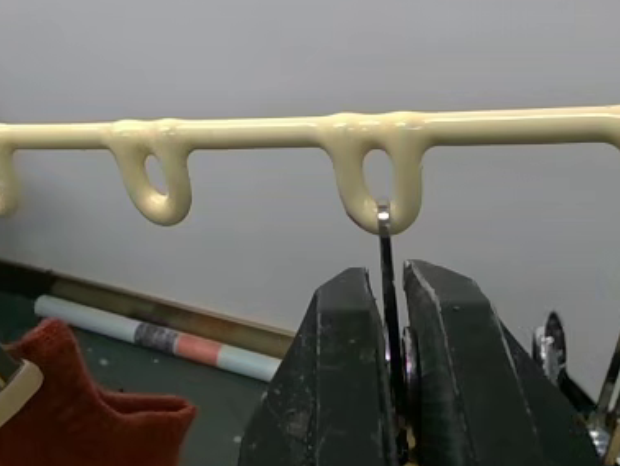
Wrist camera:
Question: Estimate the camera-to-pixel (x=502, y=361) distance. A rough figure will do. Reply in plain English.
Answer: I'd estimate 7cm.

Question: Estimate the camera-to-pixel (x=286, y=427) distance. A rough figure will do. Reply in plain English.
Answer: I'd estimate 7cm.

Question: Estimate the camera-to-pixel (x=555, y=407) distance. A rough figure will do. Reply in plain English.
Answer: I'd estimate 7cm.

